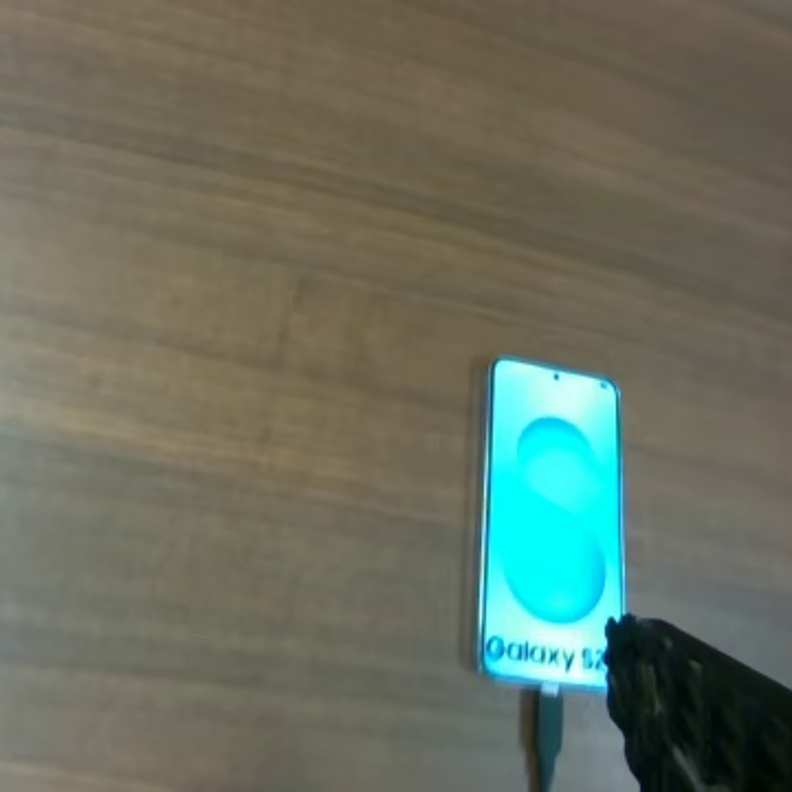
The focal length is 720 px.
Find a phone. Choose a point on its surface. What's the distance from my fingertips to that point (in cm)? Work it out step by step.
Where the fingertips would meet: at (286, 651), depth ≈ 9.5 cm
Phone: at (553, 474), depth ≈ 33.2 cm
Ahead = object depth - fingertip depth = 33.2 - 9.5 = 23.7 cm
Right of the fingertips ≈ 12.2 cm
Down from the fingertips ≈ 0.1 cm
Total distance = √(ahead² + right² + down²) = √(23.7² + 12.2² + 0.1²) = 26.7 cm
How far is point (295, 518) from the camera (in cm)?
30.5
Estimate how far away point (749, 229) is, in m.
0.422
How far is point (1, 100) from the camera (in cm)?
33.1
